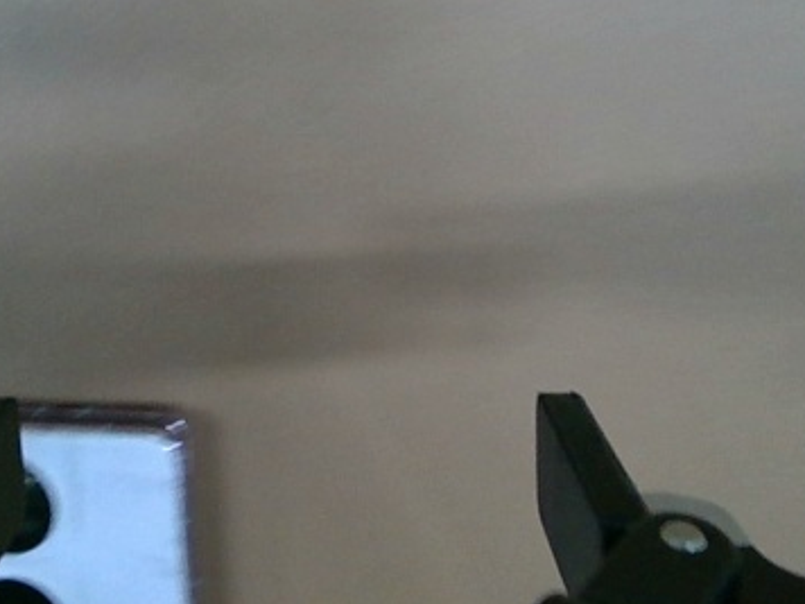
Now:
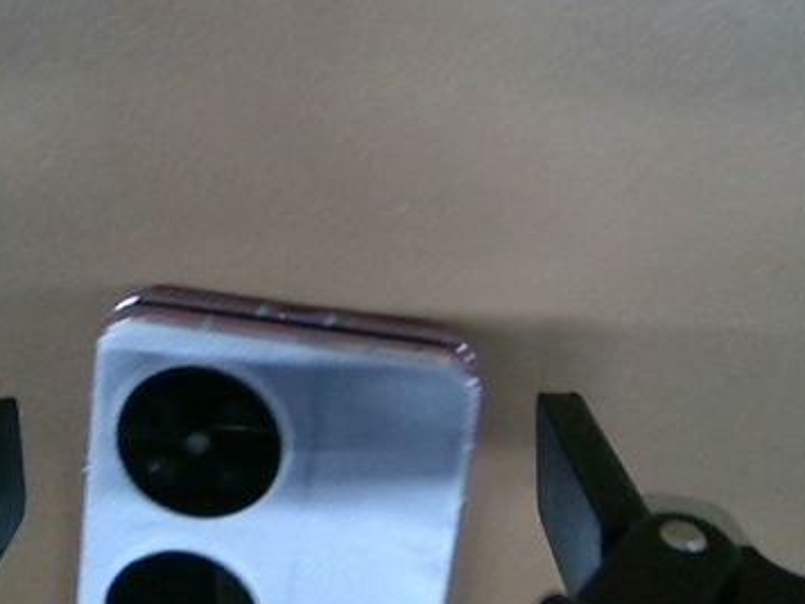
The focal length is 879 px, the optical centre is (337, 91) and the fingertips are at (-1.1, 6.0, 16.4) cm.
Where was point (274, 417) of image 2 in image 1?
[50, 481]
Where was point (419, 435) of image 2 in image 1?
[143, 484]
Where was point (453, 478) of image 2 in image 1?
[170, 512]
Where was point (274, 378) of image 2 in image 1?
[45, 456]
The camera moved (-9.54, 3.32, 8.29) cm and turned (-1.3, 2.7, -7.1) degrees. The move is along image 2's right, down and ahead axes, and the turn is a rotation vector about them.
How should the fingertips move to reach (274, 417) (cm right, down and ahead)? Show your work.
Same point in image 1: (50, 481)
Lens distortion: small
Without the rotation = (50, 481) rotated by (1.3, -2.7, 7.1) degrees = (-39, 423)
Disparity in x = -39 - 274 = -313 px
Pixels from centre = -39 - 337 = -376 px
Depth = (focal length * move right - pixels from centre * move ahead) / disparity = (879 * (-9.54) - (-376) * 8.29) / (-313) = (-8385.66 - (-3117.04)) / (-313) = -5268.62 / (-313) = 16.8 cm
Right of the camera = (x - centre x) * depth / focal length = (274 - 337) * 16.8 / 879 = -1.2 cm
Down from the camera = (y - centre y) * depth / focal length = (417 - 91) * 16.8 / 879 = 6.2 cm
From the fingertips = (right, down, depth) - fingertips = (-1.2, 6.2, 16.8) - (-1.1, 6.0, 16.4) = (-0.1, 0.2, 0.4) cm
Would the fingertips close on that exact spot? yes
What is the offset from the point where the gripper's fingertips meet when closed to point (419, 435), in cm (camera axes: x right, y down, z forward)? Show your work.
Same point in image 1: (143, 484)
Lens distortion: small
Without the rotation = (143, 484) rotated by (1.3, -2.7, 7.1) degrees = (55, 436)
Disparity in x = 55 - 419 = -364 px
Pixels from centre = 55 - 337 = -282 px
Depth = (focal length * move right - pixels from centre * move ahead) / disparity = (879 * (-9.54) - (-282) * 8.29) / (-364) = (-8385.66 - (-2337.78)) / (-364) = -6047.88 / (-364) = 16.6 cm
Right of the camera = (x - centre x) * depth / focal length = (419 - 337) * 16.6 / 879 = 1.5 cm
Down from the camera = (y - centre y) * depth / focal length = (435 - 91) * 16.6 / 879 = 6.5 cm
From the fingertips = (right, down, depth) - fingertips = (1.5, 6.5, 16.6) - (-1.1, 6.0, 16.4) = (2.6, 0.5, 0.2) cm
Would the fingertips close on that exact spot? maybe
